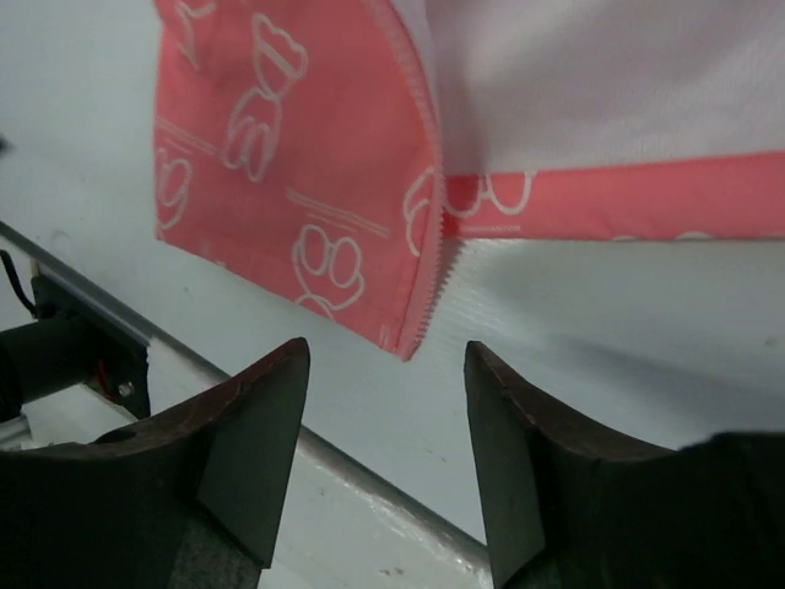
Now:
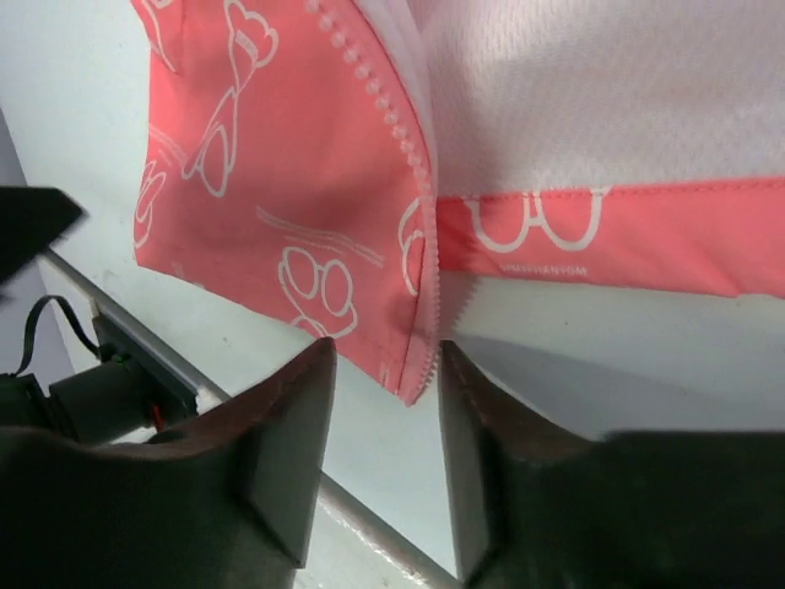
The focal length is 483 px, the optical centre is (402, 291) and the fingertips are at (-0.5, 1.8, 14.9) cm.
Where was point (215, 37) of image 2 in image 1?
[242, 45]
